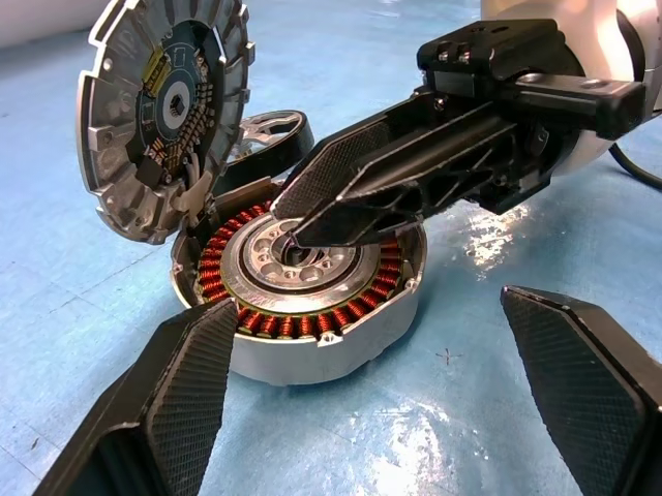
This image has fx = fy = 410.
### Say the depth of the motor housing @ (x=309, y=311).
About 13.3 cm.

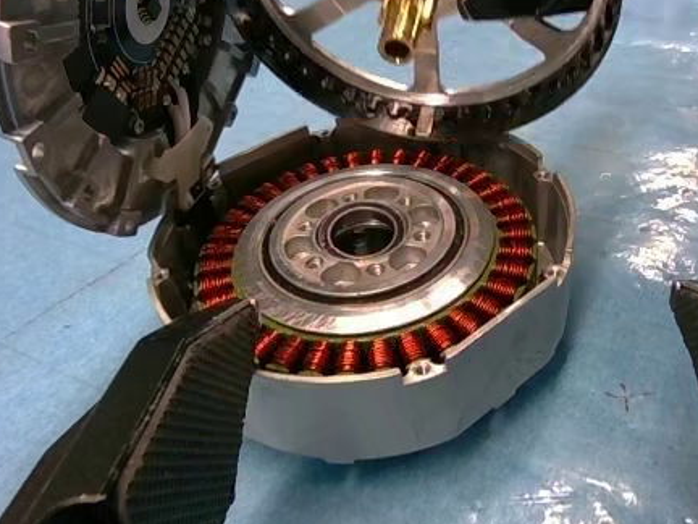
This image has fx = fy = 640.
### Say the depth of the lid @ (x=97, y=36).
About 11.0 cm.

